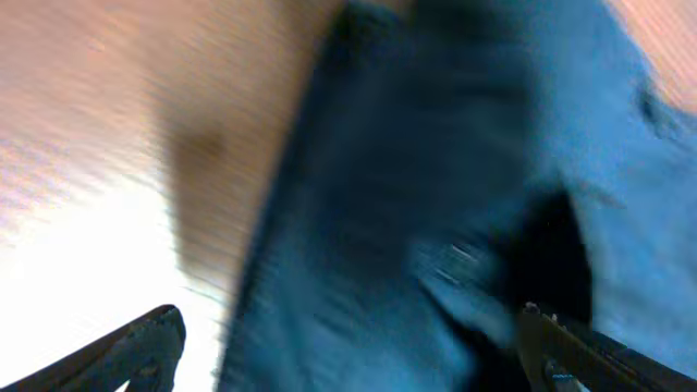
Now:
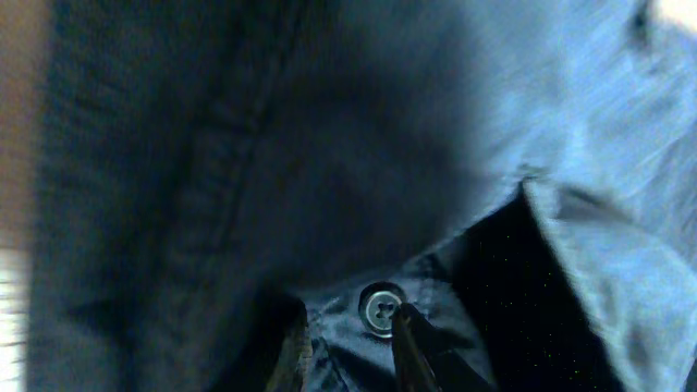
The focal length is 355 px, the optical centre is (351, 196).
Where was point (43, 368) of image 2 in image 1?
[269, 234]
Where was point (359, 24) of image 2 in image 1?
[461, 90]
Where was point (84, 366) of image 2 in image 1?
[284, 242]
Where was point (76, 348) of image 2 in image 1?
[283, 231]
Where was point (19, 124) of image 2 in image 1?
[294, 112]
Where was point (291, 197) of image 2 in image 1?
[405, 180]
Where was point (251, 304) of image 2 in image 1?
[371, 237]
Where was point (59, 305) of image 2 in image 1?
[282, 204]
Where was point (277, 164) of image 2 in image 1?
[401, 160]
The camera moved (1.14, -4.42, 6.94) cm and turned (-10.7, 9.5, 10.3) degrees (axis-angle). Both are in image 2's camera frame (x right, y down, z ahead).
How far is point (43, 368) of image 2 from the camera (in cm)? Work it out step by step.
In image 1: (269, 234)
Lens distortion: small
Without the rotation = (269, 234) rotated by (10.7, -9.5, -10.3) degrees = (207, 188)
Parallax in y = 188 - 368 = -180 px
Pixels from centre = 188 - 196 = -8 px
Depth = (focal length × move down - pixels from centre × move ahead) / parallax = (355 × (-4.42) - (-8) × 6.94) / (-180) = (-1569.1 - (-55.52)) / (-180) = -1513.58 / (-180) = 8.4 cm
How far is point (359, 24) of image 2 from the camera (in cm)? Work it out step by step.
In image 1: (461, 90)
Lens distortion: small
Without the rotation = (461, 90) rotated by (10.7, -9.5, -10.3) degrees = (378, 4)
Parallax in y = 4 - 24 = -20 px
Pixels from centre = 4 - 196 = -192 px
Depth = (focal length × move down - pixels from centre × move ahead) / parallax = (355 × (-4.42) - (-192) × 6.94) / (-20) = (-1569.1 - (-1332.48)) / (-20) = -236.62 / (-20) = 11.8 cm
